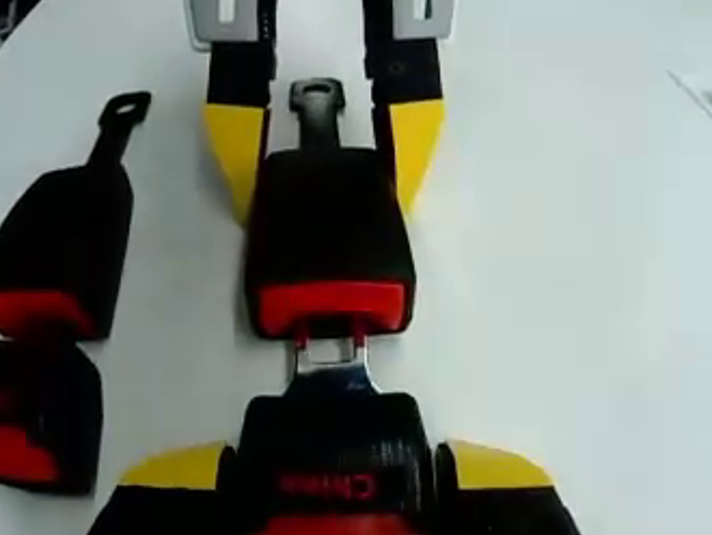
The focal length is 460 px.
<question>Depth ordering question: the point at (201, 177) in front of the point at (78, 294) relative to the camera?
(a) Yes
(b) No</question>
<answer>b</answer>
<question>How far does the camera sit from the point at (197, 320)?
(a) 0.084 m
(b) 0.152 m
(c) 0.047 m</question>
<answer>b</answer>
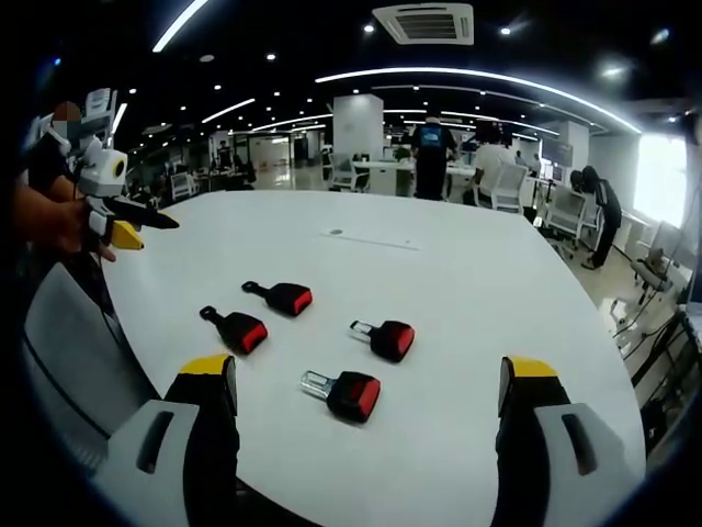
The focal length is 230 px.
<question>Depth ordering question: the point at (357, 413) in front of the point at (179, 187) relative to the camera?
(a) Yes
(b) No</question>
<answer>a</answer>
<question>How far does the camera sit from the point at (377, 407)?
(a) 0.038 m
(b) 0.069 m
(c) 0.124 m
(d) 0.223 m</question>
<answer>d</answer>
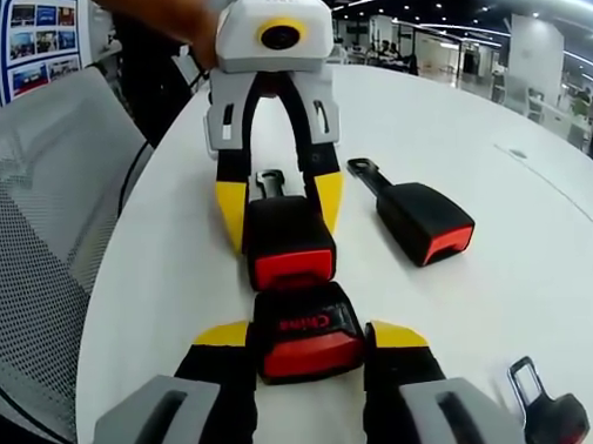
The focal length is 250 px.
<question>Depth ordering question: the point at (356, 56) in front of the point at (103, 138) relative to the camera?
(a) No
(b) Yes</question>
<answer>a</answer>
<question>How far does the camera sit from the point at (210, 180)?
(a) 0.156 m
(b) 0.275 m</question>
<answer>b</answer>
